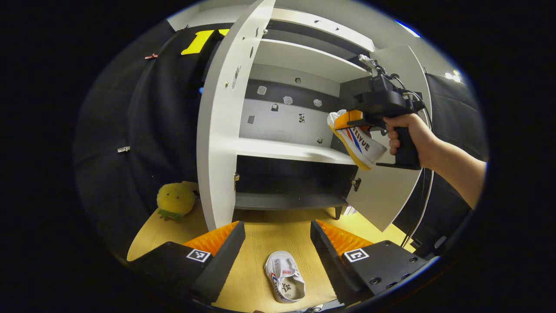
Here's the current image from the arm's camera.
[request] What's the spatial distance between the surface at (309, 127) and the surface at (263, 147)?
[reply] Approximately 34.4cm
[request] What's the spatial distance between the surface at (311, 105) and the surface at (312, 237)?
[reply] Approximately 68.3cm
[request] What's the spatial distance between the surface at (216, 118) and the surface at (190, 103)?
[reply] Approximately 65.4cm
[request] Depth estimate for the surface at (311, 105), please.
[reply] Approximately 65.9cm
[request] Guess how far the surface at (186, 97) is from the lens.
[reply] Approximately 55.9cm
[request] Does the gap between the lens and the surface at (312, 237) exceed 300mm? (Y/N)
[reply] N
